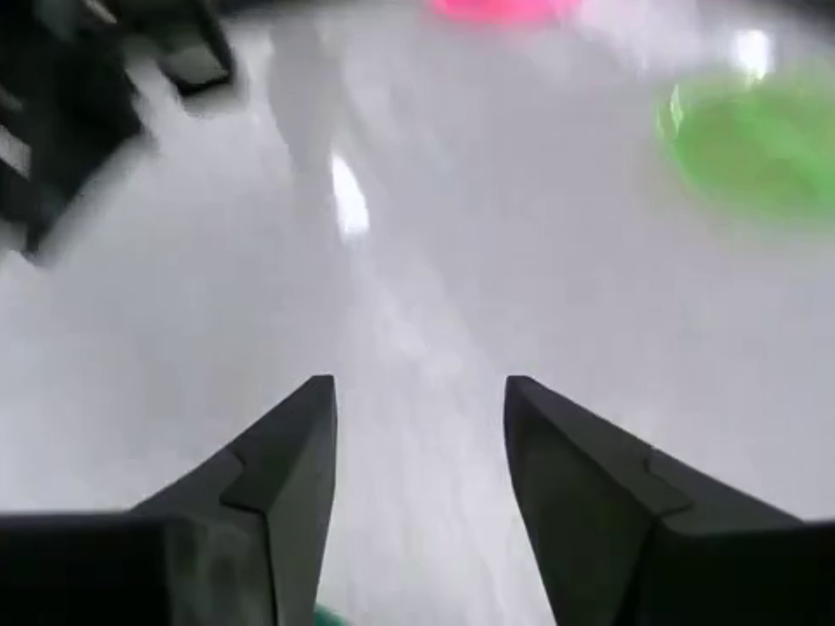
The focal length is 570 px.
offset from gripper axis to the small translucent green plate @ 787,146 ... 262 millimetres right, 28 millimetres up
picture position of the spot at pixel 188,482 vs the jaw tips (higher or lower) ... lower
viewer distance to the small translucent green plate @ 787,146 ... 366 millimetres
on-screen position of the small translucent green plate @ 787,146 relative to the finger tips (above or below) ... above
